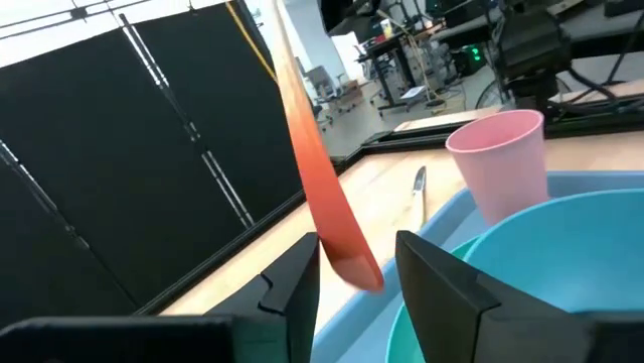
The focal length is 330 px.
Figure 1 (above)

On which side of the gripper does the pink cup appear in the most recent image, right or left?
right

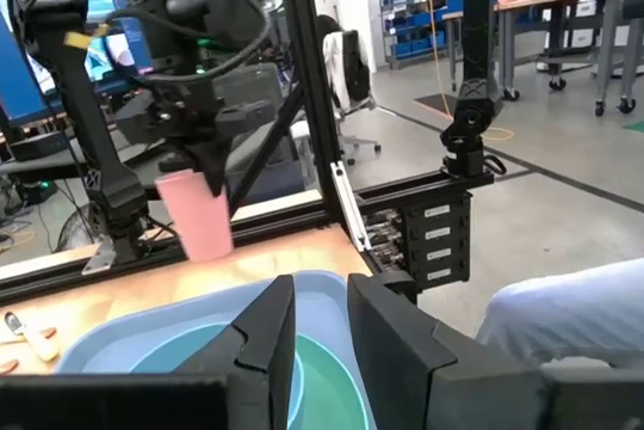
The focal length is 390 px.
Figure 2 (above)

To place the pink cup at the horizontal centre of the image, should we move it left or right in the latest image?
right

